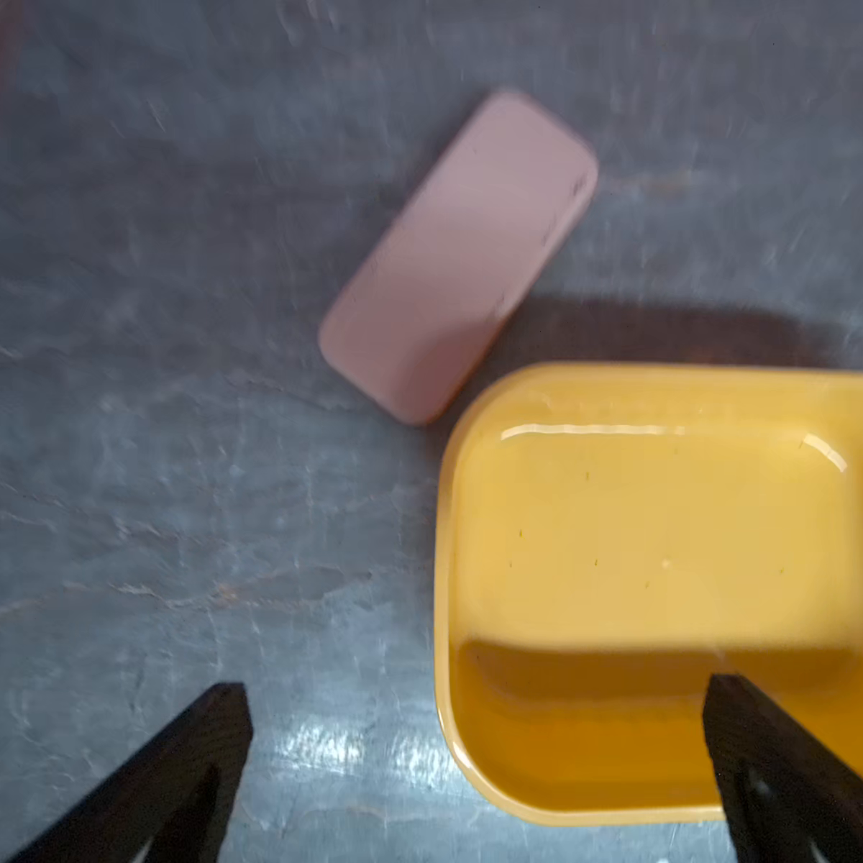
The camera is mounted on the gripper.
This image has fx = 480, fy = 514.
<question>What horizontal direction, left or right, takes the shallow mustard-yellow plastic storage box at pixel <692, 523> to the pale pink case at pixel <423, 307> in this picture?</question>
<answer>left</answer>
<question>Is the 3 centimeters opening of the gripper too small for the pale pink case at pixel <423, 307>? Return a boolean.</question>
<answer>true</answer>
<question>Which way does the shallow mustard-yellow plastic storage box at pixel <692, 523> have to go in the picture to reach the pale pink case at pixel <423, 307>? Up or down?</question>
<answer>up</answer>
